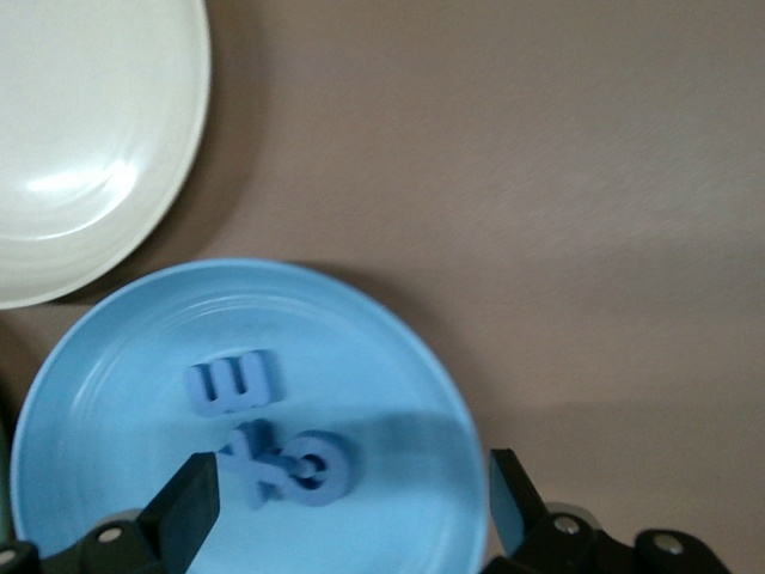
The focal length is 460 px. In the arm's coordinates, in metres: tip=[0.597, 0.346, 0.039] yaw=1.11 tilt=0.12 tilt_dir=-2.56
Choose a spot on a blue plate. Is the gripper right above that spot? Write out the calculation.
Blue plate: at (110, 423)
Where the gripper would land: (366, 425)
Offset right in the image ≈ -0.113 m
Offset up in the image ≈ 0.000 m
Image right, in the arm's axes = (cos(yaw), sin(yaw)) = (cos(1.11), sin(1.11)) = (0.445, 0.896)
Image up, in the arm's axes = (-sin(yaw), cos(yaw)) = (-0.896, 0.445)
Move = offset right × image right + offset up × image up = -0.113 × (0.445, 0.896) + 0.000 × (-0.896, 0.445) = (-0.050, -0.101) m
Goal = tip + move = (0.597, 0.346) + (-0.050, -0.101) = (0.547, 0.245) m
Length of the move = √((-0.050)² + (-0.101)²) = 0.113 m
Lined up (within 0.02 m)? 0.113 ≥ 0.02, so no
